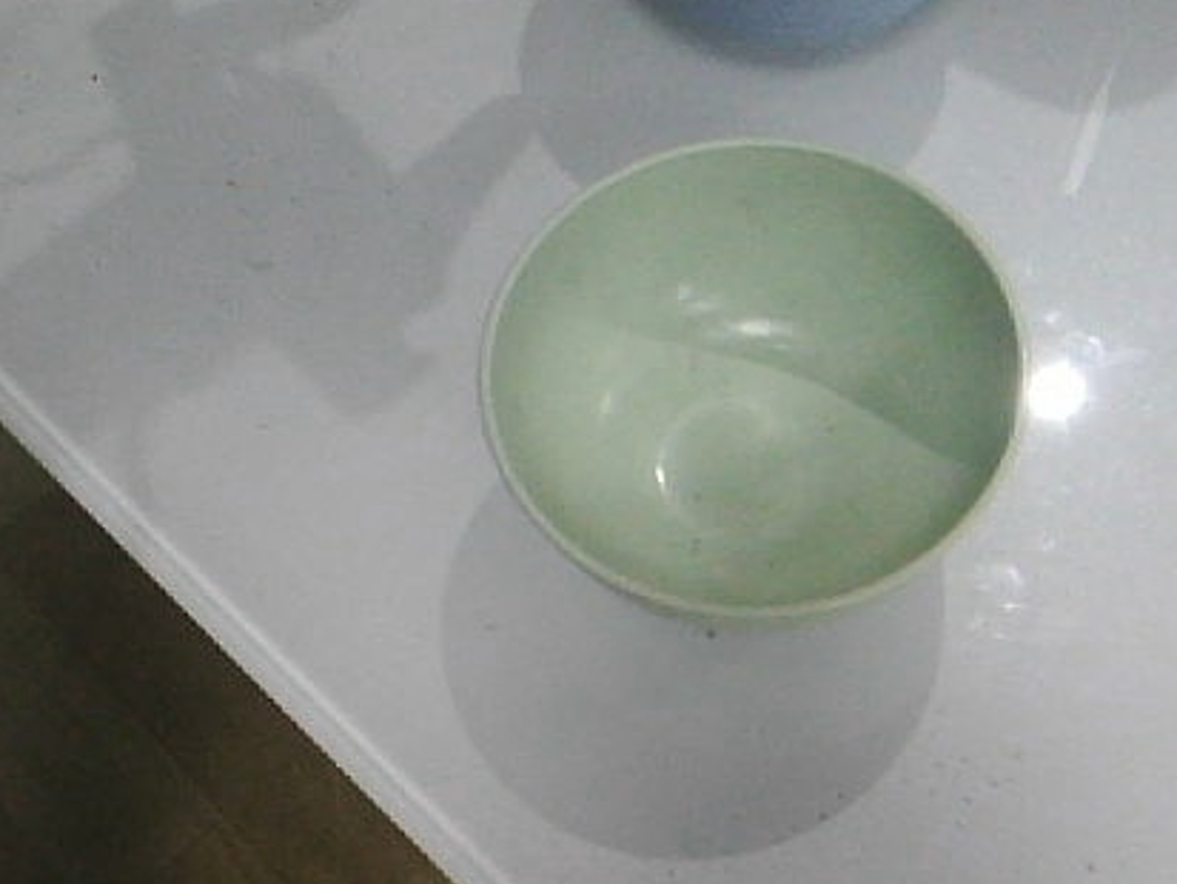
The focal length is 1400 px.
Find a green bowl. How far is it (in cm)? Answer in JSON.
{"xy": [753, 352], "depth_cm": 41.3}
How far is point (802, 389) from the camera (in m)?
0.411
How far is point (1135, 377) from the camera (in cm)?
41.4
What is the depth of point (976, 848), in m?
0.363
